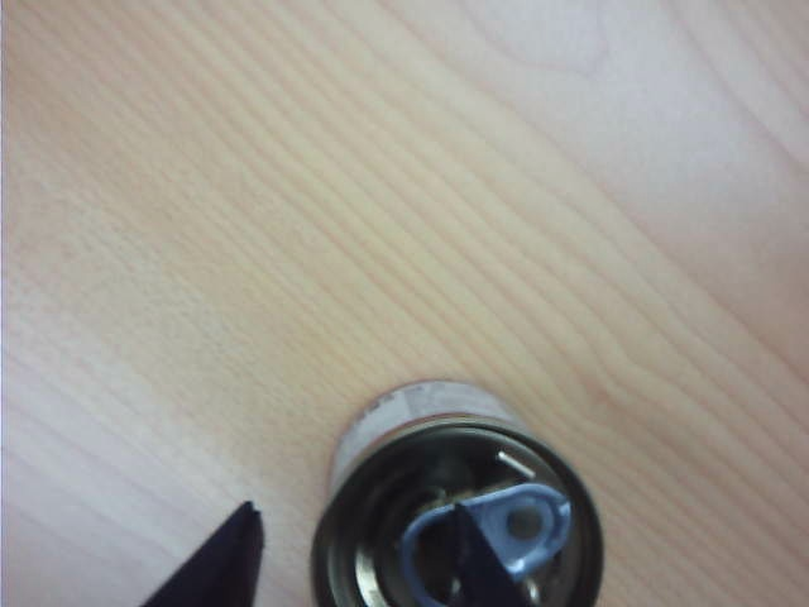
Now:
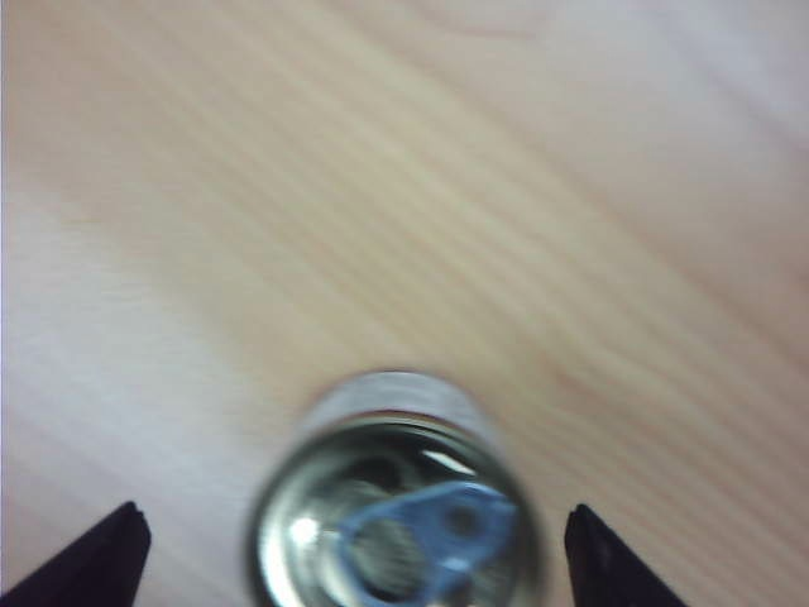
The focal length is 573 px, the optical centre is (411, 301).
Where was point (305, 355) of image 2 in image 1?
[347, 362]
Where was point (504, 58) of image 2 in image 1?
[557, 86]
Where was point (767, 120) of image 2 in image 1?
[789, 160]
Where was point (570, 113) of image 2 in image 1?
[615, 140]
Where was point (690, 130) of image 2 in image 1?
[722, 164]
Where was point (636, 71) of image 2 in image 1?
[676, 106]
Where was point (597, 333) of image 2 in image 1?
[631, 350]
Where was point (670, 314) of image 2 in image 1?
[699, 334]
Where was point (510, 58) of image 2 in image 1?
[562, 86]
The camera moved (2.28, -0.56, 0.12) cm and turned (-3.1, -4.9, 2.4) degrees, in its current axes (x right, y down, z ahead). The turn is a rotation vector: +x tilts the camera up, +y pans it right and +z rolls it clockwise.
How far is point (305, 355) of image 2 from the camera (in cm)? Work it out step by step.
In image 1: (347, 362)
Lens distortion: small
Corrected for the turn = (347, 362) rotated by (3.1, 4.9, -2.4) degrees = (398, 332)
Parallax in x = 398 - 305 = 93 px
Pixels from centre = 398 - 411 = -13 px
Depth = (focal length * move right - pixels from centre * move ahead) / parallax = (573 * 2.28 - (-13) * 0.12) / 93 = (1306.44 - (-1.56)) / 93 = 1308 / 93 = 14.1 cm
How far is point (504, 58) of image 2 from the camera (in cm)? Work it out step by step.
In image 1: (557, 86)
Lens distortion: small
Corrected for the turn = (557, 86) rotated by (3.1, 4.9, -2.4) degrees = (604, 36)
Parallax in x = 604 - 504 = 100 px
Pixels from centre = 604 - 411 = 193 px
Depth = (focal length * move right - pixels from centre * move ahead) / parallax = (573 * 2.28 - 193 * 0.12) / 100 = (1306.44 - 23.16) / 100 = 1283.28 / 100 = 12.8 cm
